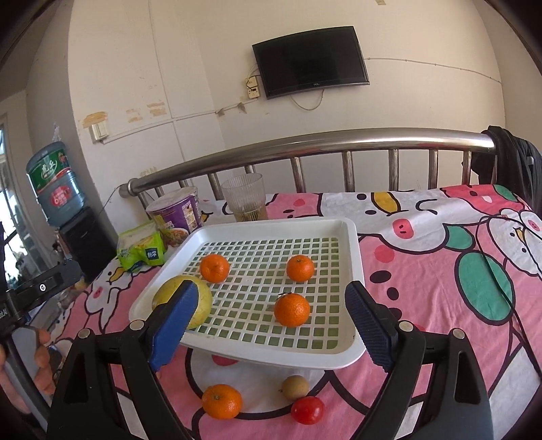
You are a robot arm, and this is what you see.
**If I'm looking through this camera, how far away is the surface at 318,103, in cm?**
Depth: 129.0 cm.

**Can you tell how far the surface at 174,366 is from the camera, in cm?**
Maybe 19.7 cm.

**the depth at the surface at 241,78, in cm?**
Estimated at 132.7 cm.

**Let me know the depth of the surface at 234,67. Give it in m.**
Depth: 1.281 m.

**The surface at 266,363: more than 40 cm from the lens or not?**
no

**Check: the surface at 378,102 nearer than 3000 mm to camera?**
yes

